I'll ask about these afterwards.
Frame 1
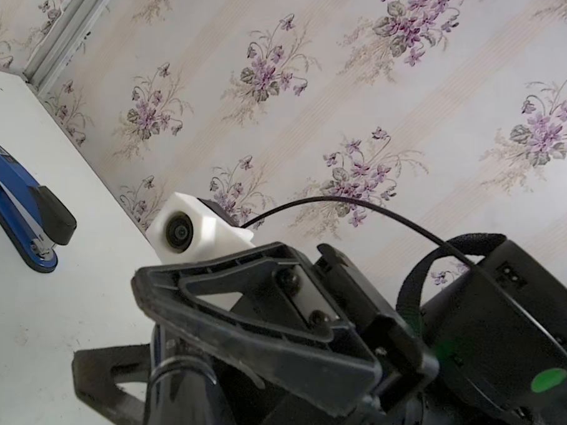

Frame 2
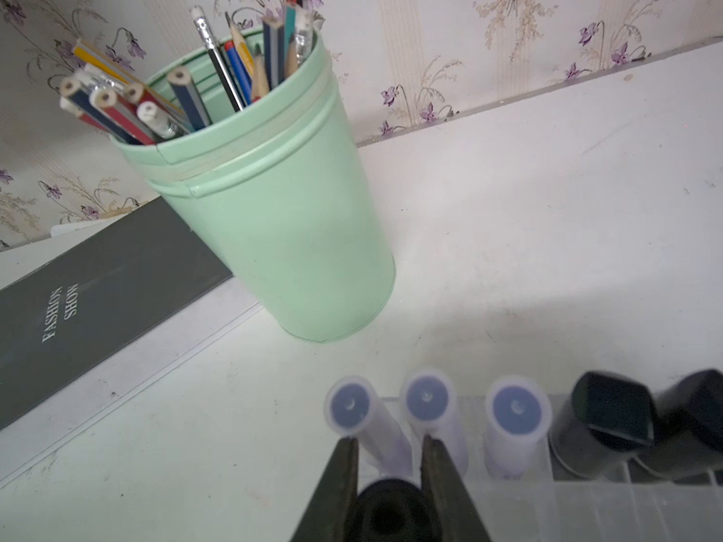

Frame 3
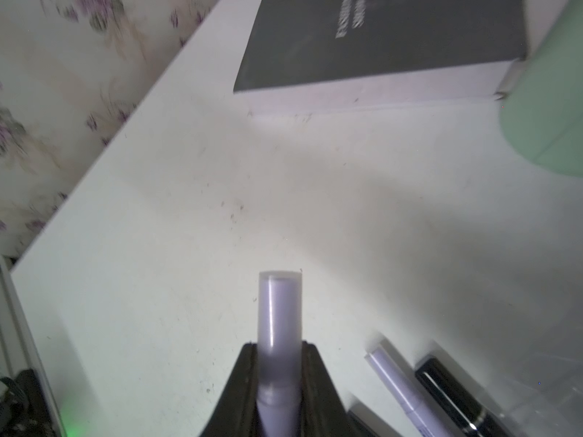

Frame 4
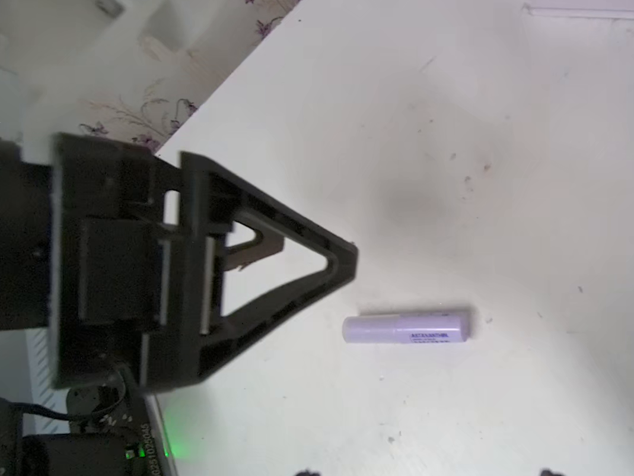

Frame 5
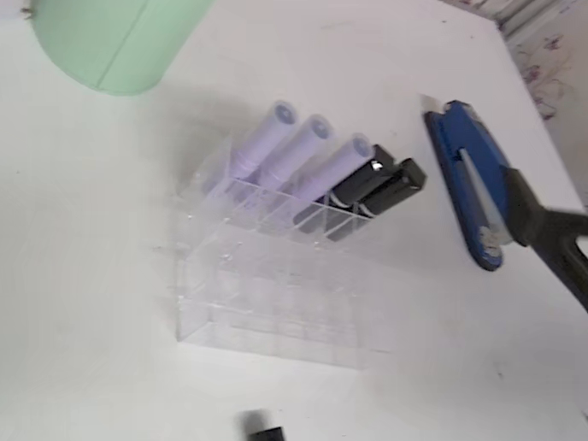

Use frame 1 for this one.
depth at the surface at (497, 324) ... 21 cm
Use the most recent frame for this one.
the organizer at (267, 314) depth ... 38 cm
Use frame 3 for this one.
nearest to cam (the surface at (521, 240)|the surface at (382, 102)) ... The surface at (521, 240)
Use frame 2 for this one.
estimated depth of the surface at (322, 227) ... 17 cm
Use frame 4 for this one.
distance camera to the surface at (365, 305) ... 28 cm
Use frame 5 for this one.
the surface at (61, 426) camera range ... 27 cm
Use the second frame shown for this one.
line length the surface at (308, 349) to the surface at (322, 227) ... 11 cm
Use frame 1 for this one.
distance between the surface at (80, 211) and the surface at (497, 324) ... 50 cm
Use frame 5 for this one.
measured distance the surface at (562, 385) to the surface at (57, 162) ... 47 cm
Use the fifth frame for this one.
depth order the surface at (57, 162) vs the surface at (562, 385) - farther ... The surface at (562, 385)
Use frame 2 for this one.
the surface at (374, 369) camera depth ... 22 cm
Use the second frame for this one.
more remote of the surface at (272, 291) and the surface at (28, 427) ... The surface at (28, 427)
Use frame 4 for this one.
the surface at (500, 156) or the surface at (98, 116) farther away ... The surface at (98, 116)
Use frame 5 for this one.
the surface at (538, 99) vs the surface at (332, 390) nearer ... The surface at (332, 390)
